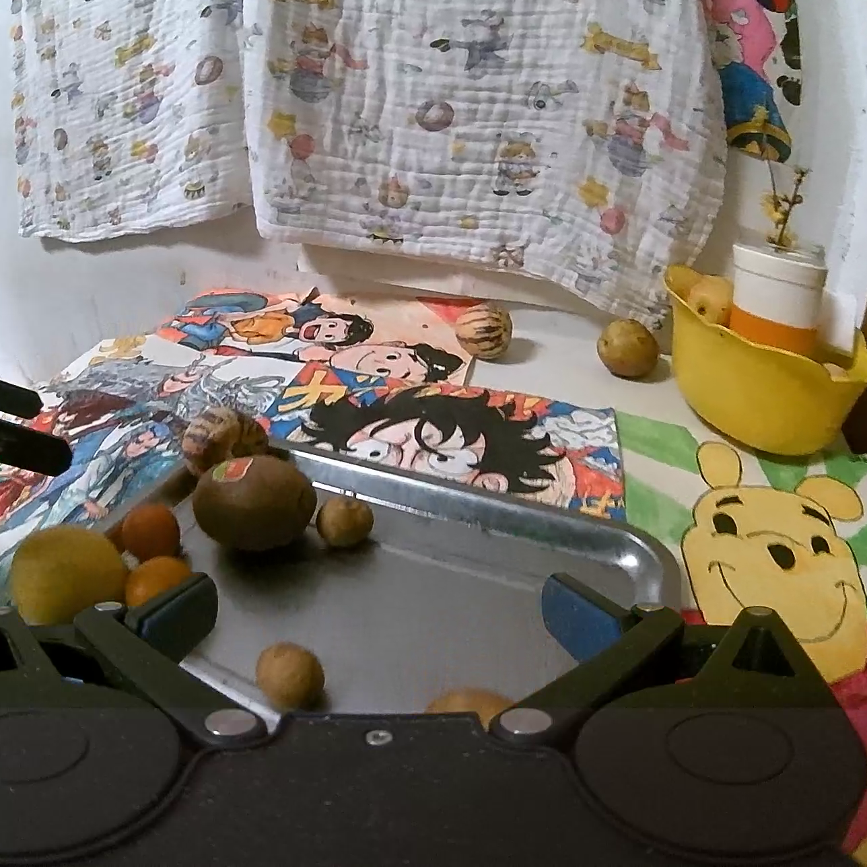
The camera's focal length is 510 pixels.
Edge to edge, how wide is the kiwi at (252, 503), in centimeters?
6.5 centimeters.
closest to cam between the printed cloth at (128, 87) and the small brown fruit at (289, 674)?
The small brown fruit.
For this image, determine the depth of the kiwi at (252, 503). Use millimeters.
237 millimeters.
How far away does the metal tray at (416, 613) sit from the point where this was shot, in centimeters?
22.8 centimeters.
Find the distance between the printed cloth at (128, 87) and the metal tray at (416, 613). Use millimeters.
691 millimeters.
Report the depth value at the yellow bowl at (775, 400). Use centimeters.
27.1 centimeters.
